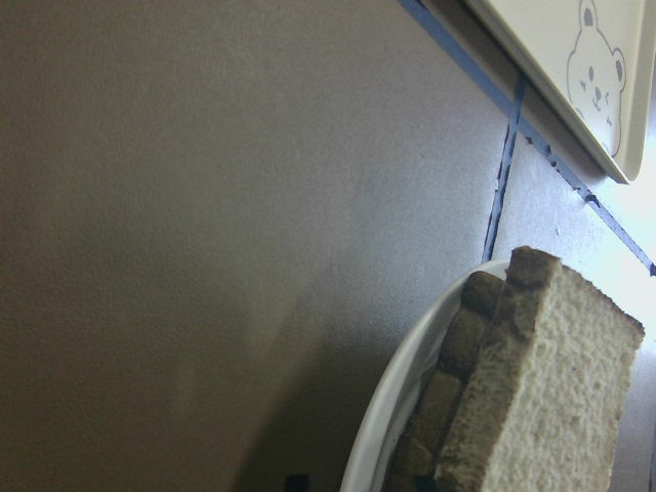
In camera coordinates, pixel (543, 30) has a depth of 28 centimetres.
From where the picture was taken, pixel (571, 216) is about 32 centimetres away.
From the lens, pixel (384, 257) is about 20 centimetres away.
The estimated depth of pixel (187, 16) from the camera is 14 centimetres.
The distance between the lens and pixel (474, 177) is 24 centimetres.
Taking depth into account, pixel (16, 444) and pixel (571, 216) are 32 centimetres apart.
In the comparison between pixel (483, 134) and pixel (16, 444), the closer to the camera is pixel (16, 444).
